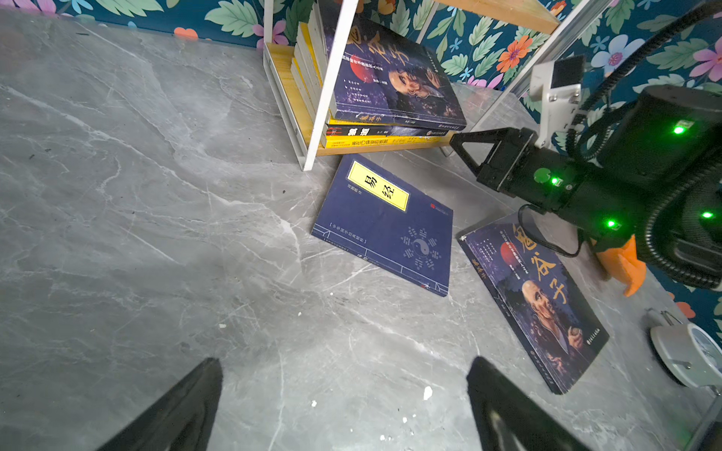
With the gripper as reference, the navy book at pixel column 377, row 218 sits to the right.
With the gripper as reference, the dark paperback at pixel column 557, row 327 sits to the right.
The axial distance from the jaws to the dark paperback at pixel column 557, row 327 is 0.186 m.
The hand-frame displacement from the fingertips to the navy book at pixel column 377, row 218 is 0.044 m right, 0.050 m down and 0.240 m forward.
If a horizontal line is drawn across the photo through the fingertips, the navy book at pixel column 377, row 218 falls above it.
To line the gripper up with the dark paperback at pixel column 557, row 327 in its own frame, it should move 0.294 m right and 0.181 m down.
